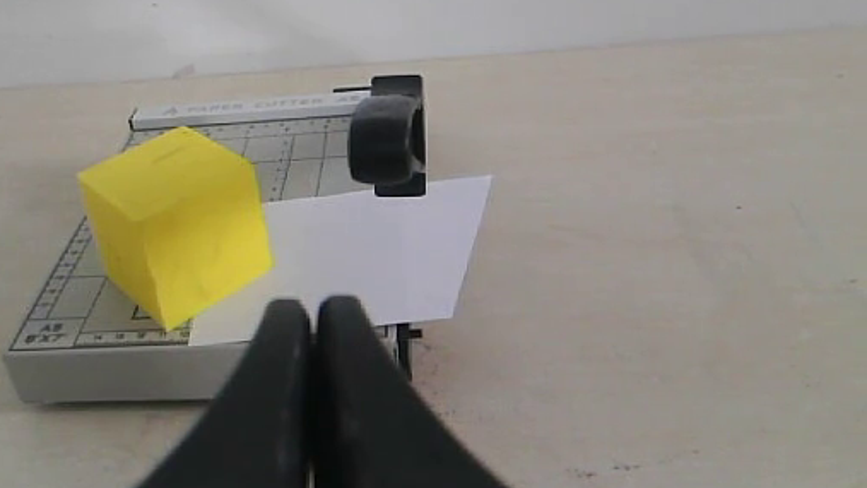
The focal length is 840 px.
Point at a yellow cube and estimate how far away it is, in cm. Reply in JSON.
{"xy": [173, 206], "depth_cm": 36.1}
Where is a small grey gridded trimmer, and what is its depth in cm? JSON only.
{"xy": [86, 346], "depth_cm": 38.2}
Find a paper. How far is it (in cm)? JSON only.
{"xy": [397, 254], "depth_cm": 40.7}
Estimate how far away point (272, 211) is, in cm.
45.4
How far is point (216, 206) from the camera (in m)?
0.374
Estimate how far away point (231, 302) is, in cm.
39.4
